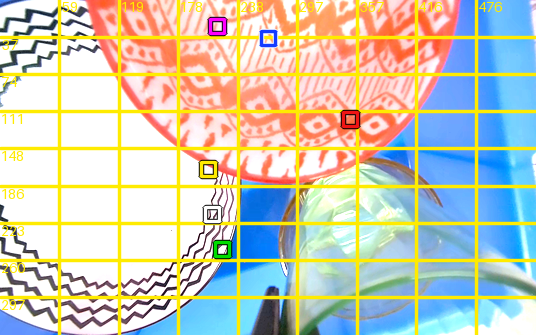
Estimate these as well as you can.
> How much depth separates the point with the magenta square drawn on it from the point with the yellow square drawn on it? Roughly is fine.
3 in
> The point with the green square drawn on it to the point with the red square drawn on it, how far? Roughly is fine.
5 in
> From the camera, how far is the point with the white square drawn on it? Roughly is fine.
7 in
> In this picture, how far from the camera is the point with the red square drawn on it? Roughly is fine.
4 in
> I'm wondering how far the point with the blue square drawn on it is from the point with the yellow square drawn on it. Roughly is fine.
4 in
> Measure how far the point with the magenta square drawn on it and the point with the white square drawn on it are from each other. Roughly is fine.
5 in
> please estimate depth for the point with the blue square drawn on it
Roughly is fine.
5 in
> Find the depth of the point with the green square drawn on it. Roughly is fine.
7 in
